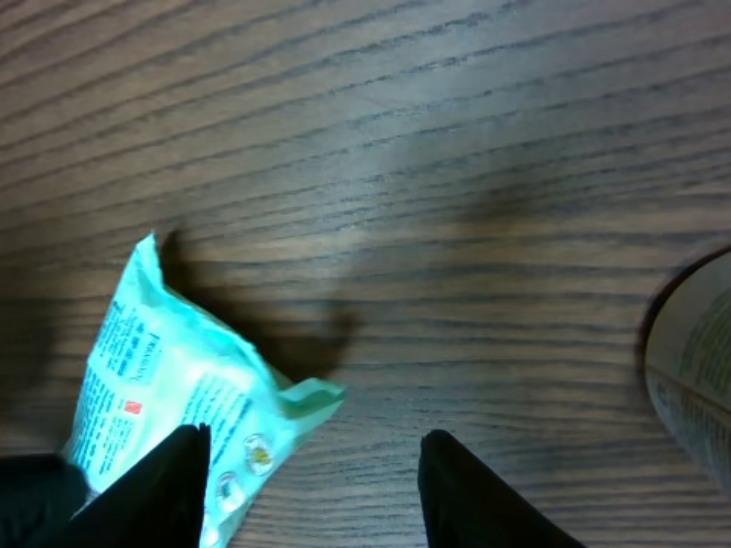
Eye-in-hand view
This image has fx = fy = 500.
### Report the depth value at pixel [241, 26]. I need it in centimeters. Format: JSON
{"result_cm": 14.6}

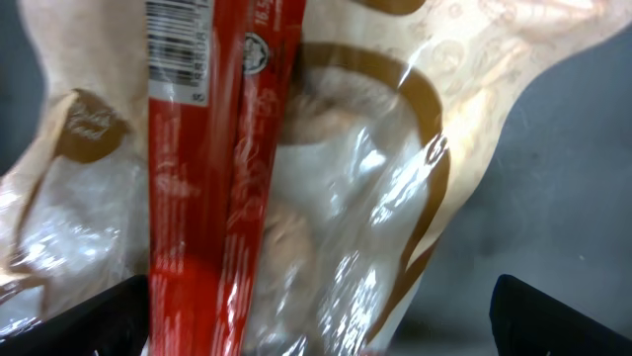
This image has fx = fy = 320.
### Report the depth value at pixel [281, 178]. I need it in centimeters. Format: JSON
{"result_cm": 8.2}

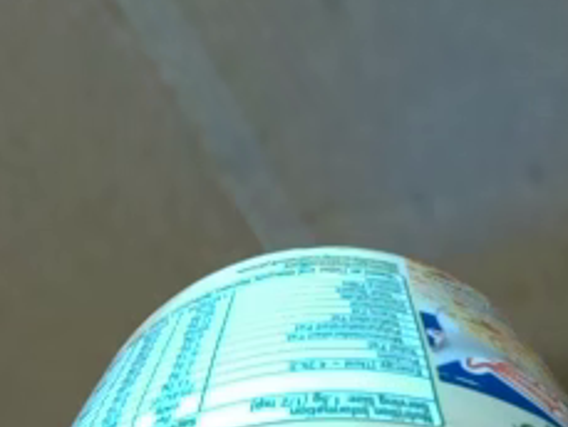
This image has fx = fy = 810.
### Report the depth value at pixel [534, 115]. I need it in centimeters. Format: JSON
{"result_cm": 16.6}

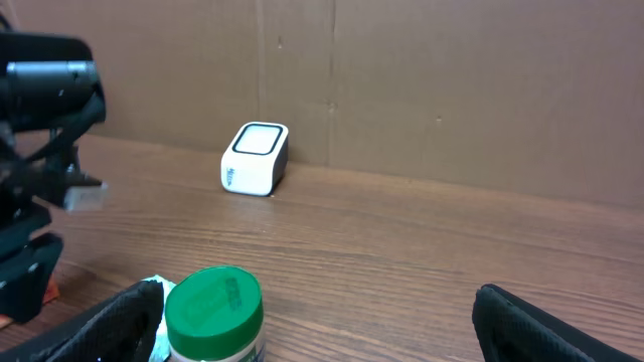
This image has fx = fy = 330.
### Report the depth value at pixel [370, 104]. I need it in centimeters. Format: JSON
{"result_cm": 58.2}

